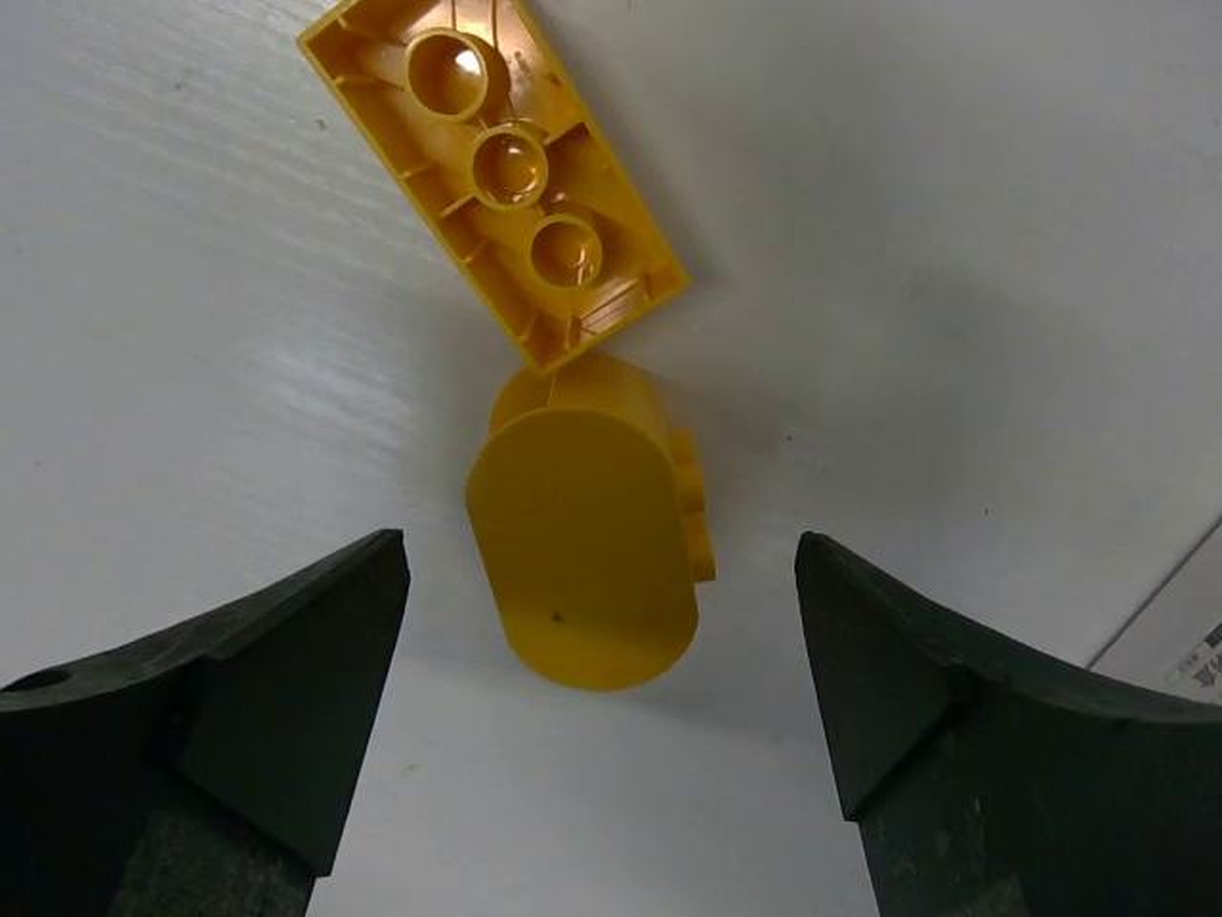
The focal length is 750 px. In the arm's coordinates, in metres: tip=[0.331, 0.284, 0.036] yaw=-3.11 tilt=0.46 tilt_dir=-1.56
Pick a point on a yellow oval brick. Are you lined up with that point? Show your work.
Yellow oval brick: pixel (583, 545)
Where the gripper would land: (598, 549)
Gap right in the image ≈ -0.002 m
Gap up in the image ≈ 0.007 m
Image right, in the arm's axes = (cos(yaw), sin(yaw)) = (cos(-3.11), sin(-3.11)) = (-1.000, -0.032)
Image up, in the arm's axes = (-sin(yaw), cos(yaw)) = (0.032, -1.000)
Move = gap right · image right + gap up · image up = -0.002 · (-1.000, -0.032) + 0.007 · (0.032, -1.000) = (0.002, -0.007) m
Target = tip + move = (0.331, 0.284) + (0.002, -0.007) = (0.333, 0.277) m
Distance to move = √(0.002² + (-0.007)²) = 0.007 m
Lined up (within 0.02 m)? 0.007 < 0.02, so yes
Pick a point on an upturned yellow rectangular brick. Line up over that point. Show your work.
Upturned yellow rectangular brick: pixel (493, 172)
Where the gripper would land: (598, 549)
Gap right in the image ≈ -0.016 m
Gap up in the image ≈ 0.071 m
Image right, in the arm's axes = (cos(yaw), sin(yaw)) = (cos(-3.11), sin(-3.11)) = (-1.000, -0.032)
Image up, in the arm's axes = (-sin(yaw), cos(yaw)) = (0.032, -1.000)
Move = gap right · image right + gap up · image up = -0.016 · (-1.000, -0.032) + 0.071 · (0.032, -1.000) = (0.018, -0.070) m
Target = tip + move = (0.331, 0.284) + (0.018, -0.070) = (0.349, 0.214) m
Distance to move = √(0.018² + (-0.070)²) = 0.072 m
Already lined up (within 0.02 m)? 0.072 ≥ 0.02, so no
